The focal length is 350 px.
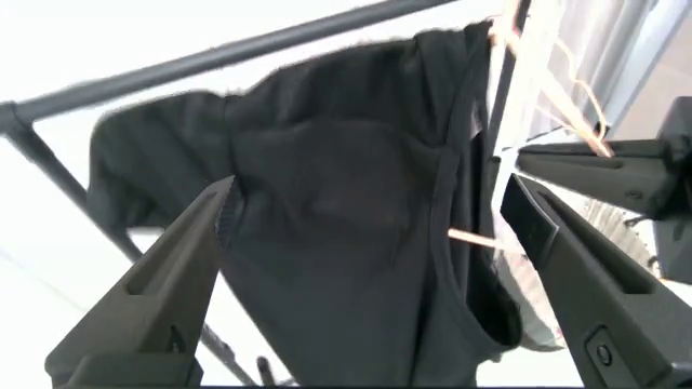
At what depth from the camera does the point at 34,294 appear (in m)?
1.19

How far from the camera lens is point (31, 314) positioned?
1197 mm

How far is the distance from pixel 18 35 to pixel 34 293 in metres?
0.85

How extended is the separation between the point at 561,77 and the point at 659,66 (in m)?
0.36

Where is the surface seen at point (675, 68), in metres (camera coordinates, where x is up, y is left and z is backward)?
(0.485, -1.251, -1.317)

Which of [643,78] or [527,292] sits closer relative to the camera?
[527,292]

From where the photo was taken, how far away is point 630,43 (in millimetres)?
1591

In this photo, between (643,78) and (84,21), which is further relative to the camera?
(643,78)

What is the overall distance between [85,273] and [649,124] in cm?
232.3

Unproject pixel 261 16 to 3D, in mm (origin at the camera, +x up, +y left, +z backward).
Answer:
(536, 246, -1035)

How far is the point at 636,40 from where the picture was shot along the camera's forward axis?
1558mm

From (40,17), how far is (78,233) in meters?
0.70

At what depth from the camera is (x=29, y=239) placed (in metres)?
1.13

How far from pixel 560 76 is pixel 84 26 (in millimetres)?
1853

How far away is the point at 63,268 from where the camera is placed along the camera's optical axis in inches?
49.32

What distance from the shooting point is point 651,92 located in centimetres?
140.2

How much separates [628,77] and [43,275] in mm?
2479

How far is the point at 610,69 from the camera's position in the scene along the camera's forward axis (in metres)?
1.71

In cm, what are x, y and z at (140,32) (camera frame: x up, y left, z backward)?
(44.1, 54.9, -93.3)

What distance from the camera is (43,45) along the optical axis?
845 millimetres
